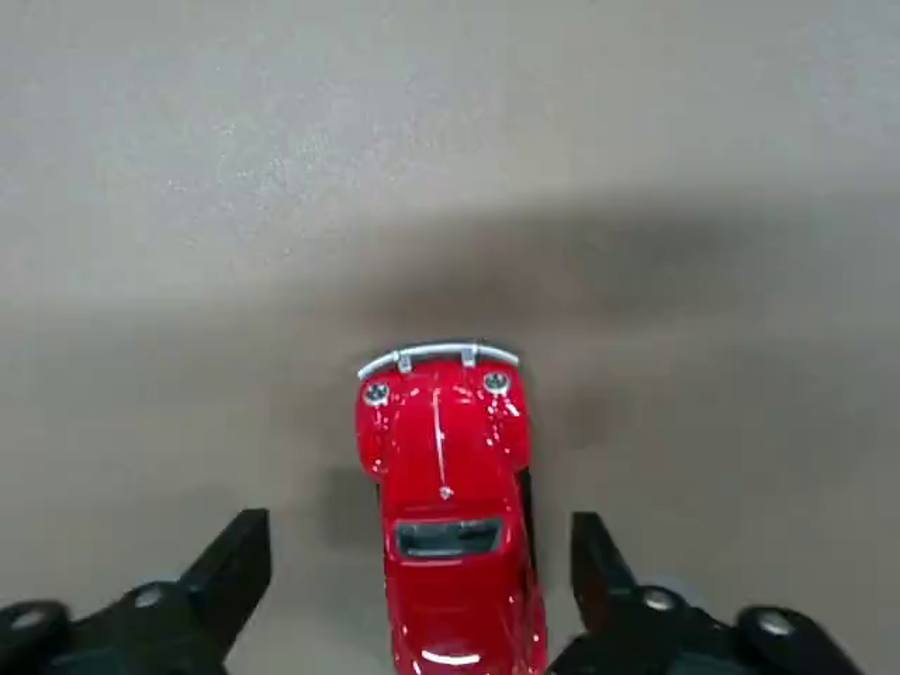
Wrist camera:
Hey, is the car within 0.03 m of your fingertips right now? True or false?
false
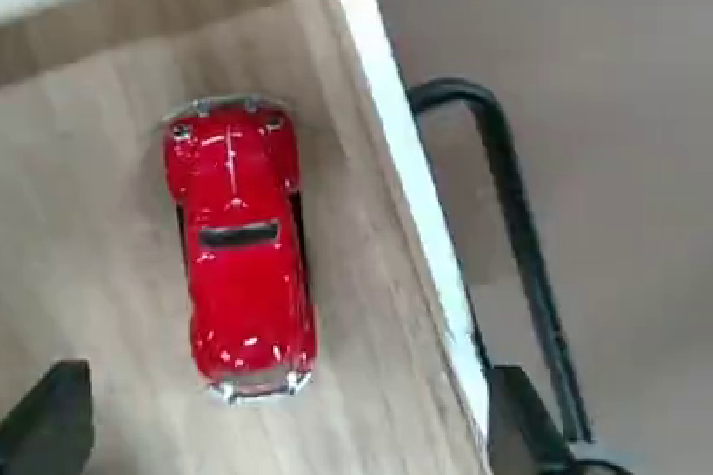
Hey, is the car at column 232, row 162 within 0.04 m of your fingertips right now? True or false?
false
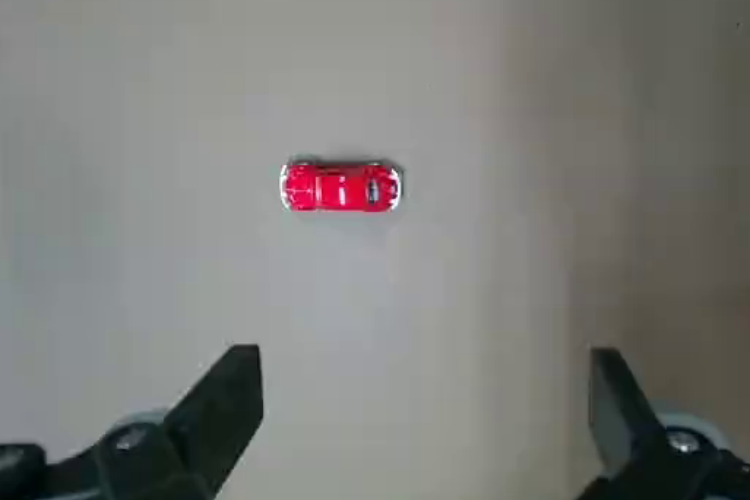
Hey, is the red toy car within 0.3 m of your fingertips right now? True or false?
false
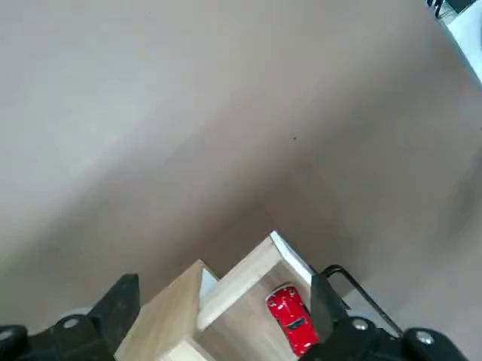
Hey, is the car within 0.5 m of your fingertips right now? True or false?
true
